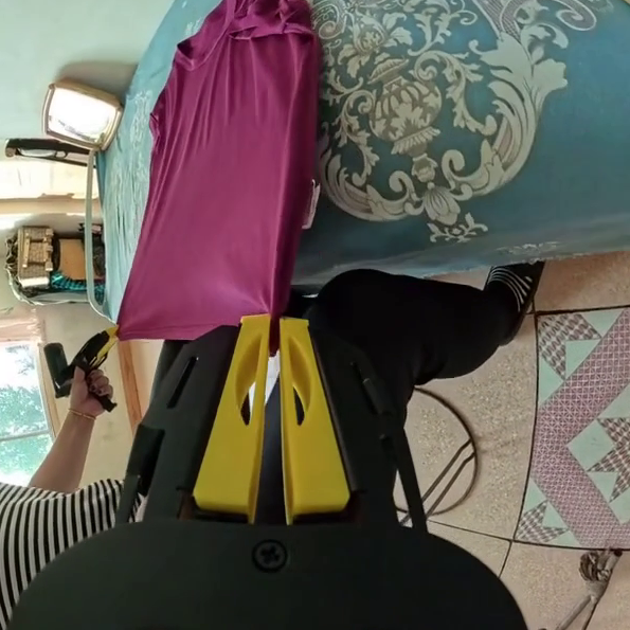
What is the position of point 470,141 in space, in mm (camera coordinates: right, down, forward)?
(117, -125, 183)

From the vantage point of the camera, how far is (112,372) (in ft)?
8.86

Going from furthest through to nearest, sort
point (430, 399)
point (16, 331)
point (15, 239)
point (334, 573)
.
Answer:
point (16, 331), point (15, 239), point (430, 399), point (334, 573)

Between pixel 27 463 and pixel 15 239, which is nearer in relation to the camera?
pixel 15 239

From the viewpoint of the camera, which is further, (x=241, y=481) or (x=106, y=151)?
(x=106, y=151)

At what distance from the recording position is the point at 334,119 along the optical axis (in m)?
0.26

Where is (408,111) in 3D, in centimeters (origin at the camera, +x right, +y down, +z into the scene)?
(8.3, -16.9, 21.2)

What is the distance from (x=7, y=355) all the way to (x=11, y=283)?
971 millimetres

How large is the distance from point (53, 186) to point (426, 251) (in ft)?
7.78

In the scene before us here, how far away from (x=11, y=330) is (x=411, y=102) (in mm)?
3434

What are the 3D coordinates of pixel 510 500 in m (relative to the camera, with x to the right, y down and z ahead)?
(0.535, 0.470, 0.601)

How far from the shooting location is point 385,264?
0.33 m

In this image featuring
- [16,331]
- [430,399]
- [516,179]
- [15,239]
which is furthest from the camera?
[16,331]

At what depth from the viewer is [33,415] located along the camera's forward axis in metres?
2.13

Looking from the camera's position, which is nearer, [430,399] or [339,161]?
[339,161]

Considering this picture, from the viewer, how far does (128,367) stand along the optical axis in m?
2.85

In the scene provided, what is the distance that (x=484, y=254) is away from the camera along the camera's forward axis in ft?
1.04

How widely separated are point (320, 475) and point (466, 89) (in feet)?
0.87

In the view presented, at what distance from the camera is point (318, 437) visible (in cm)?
7.2

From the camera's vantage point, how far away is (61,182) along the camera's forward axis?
1.42 m

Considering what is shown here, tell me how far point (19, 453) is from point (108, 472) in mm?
1096

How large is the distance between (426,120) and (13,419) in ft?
12.82

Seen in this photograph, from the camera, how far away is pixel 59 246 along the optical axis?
1.87m
